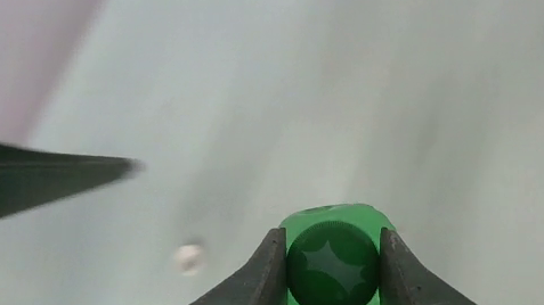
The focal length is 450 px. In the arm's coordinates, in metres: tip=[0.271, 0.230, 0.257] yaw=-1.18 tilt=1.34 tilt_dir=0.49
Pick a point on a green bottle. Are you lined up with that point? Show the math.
Green bottle: at (333, 241)
Going straight down, the gripper lands at: (336, 240)
Offset right in the picture ≈ 0.005 m
Offset up in the picture ≈ -0.005 m
Picture right, in the arm's axes = (cos(yaw), sin(yaw)) = (cos(-1.18), sin(-1.18)) = (0.381, -0.925)
Picture up, in the arm's axes = (-sin(yaw), cos(yaw)) = (0.925, 0.381)
Move = offset right × picture right + offset up × picture up = 0.005 × (0.381, -0.925) + (-0.005) × (0.925, 0.381) = (-0.003, -0.007) m
New position = tip + move = (0.271, 0.230) + (-0.003, -0.007) = (0.268, 0.223) m
Length of the move = √((-0.003)² + (-0.007)²) = 0.008 m
Lined up (within 0.02 m)? 0.008 < 0.02, so yes
